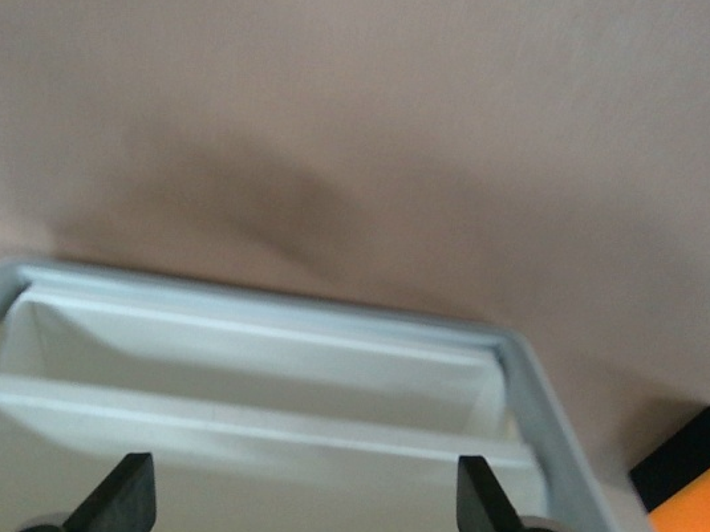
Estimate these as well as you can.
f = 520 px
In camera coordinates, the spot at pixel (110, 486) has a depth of 4.9 in.
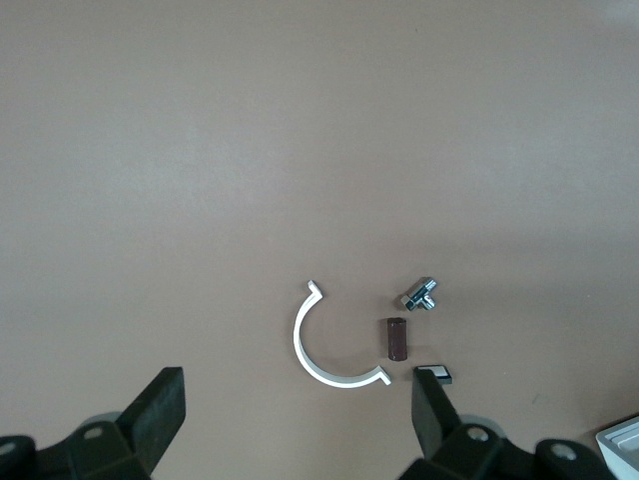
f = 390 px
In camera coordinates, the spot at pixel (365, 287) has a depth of 23.9 in.
